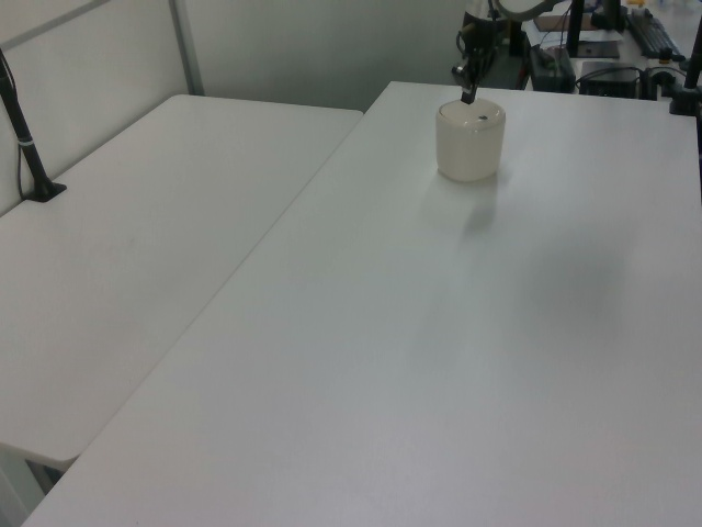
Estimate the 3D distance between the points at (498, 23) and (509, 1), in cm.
16.4
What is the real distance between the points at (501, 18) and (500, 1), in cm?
13.2
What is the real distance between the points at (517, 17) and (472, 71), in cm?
21.4
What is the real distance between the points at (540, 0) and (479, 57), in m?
0.23
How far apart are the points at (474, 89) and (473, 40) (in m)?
0.11
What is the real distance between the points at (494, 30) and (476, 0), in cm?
6.2
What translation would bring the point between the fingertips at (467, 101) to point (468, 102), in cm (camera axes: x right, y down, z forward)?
0.0, 0.5, -1.1
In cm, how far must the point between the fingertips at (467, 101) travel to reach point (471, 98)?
1.9
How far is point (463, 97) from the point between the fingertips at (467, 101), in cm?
2.1
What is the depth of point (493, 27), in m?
1.13
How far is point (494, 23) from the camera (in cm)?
113.3
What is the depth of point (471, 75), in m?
1.22
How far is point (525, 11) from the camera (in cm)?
97.4
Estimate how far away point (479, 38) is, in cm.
114.3
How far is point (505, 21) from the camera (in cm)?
114.0
